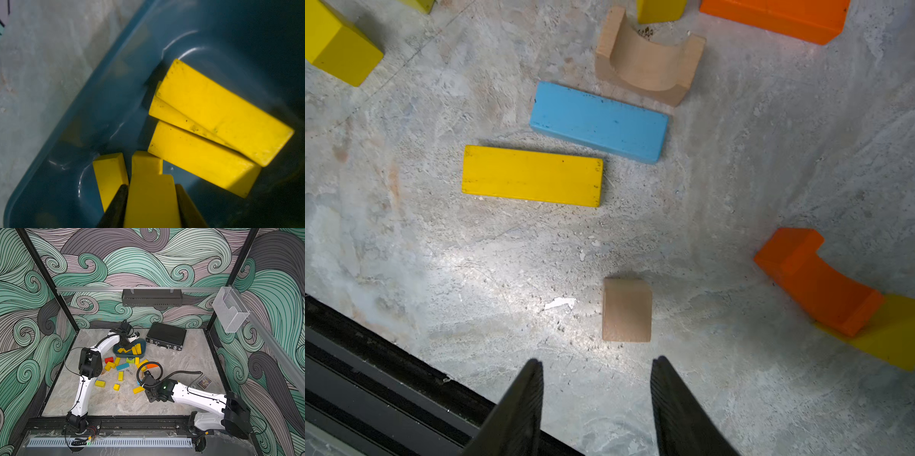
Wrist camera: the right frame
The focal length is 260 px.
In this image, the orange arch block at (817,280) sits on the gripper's right.
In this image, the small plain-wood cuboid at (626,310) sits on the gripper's right.
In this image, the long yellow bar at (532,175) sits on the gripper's left.
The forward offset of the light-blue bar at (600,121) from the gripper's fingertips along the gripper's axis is 0.115 meters.
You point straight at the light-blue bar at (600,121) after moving 0.006 meters to the right and 0.070 meters up.
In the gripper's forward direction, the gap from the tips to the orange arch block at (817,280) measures 0.070 meters.
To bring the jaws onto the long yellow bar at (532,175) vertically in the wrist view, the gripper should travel 0.040 meters up.
